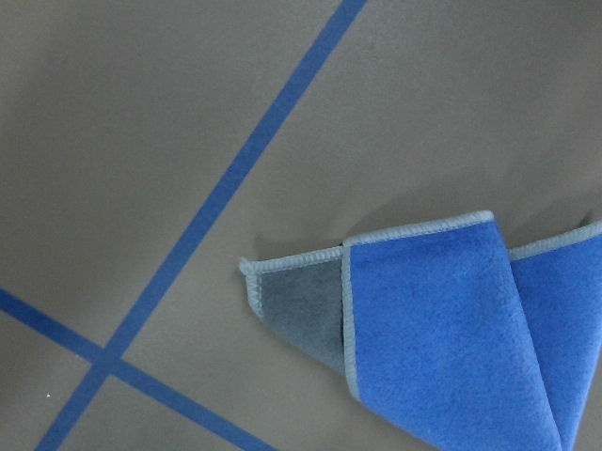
Question: Measure the spot at x=421, y=173 to the spot at x=428, y=381, straight line.
A) 10.5 centimetres
B) 2.2 centimetres
C) 6.2 centimetres
D) 3.7 centimetres
Answer: A) 10.5 centimetres

Question: Camera distance of the spot at x=127, y=330?
A) 12.3 centimetres
B) 22.8 centimetres
Answer: B) 22.8 centimetres

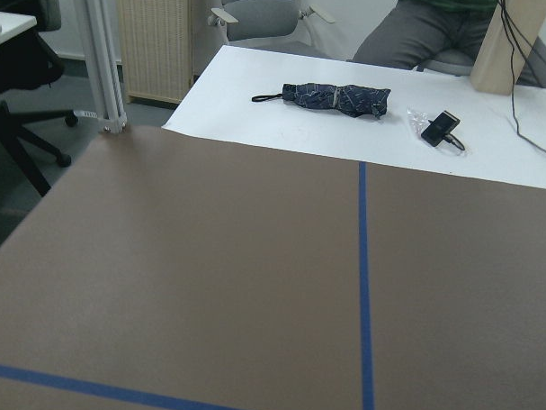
Question: Measure the spot at x=156, y=27 to the spot at x=523, y=35, straight line.
A) 748.0 centimetres
B) 284.5 centimetres
C) 461.3 centimetres
D) 175.4 centimetres
Answer: D) 175.4 centimetres

Question: Camera distance of the spot at x=9, y=406?
A) 33.3 centimetres
B) 68.7 centimetres
C) 16.2 centimetres
D) 141.6 centimetres
Answer: A) 33.3 centimetres

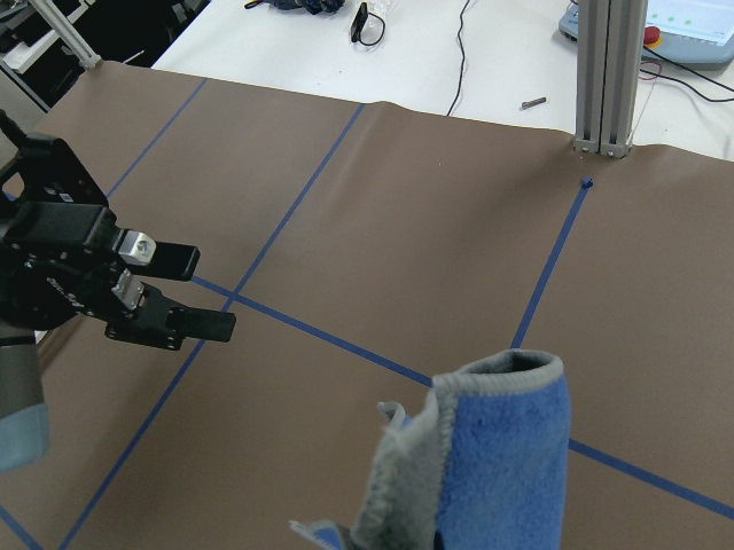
Question: Measure the spot at x=629, y=423 to the spot at x=459, y=252, straight line.
A) 28.2 centimetres
B) 13.1 centimetres
Answer: A) 28.2 centimetres

Question: Camera distance of the spot at x=461, y=101?
A) 99.4 centimetres
B) 46.2 centimetres
Answer: A) 99.4 centimetres

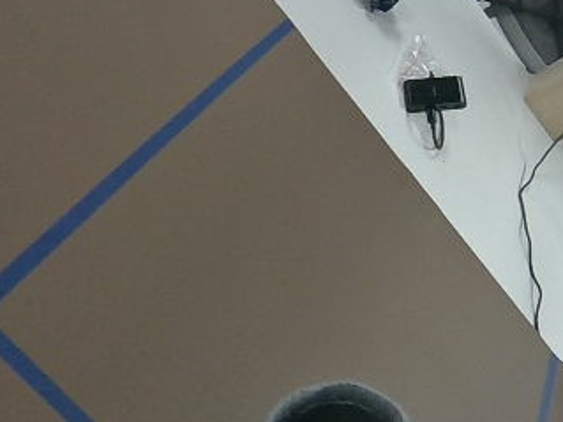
Question: Measure the spot at x=325, y=336 to the spot at x=378, y=410, straight line.
A) 138.3 centimetres
B) 54.2 centimetres
C) 33.9 centimetres
D) 86.5 centimetres
Answer: C) 33.9 centimetres

Question: Camera distance of the spot at x=200, y=306?
A) 49.6 centimetres
B) 73.1 centimetres
Answer: A) 49.6 centimetres

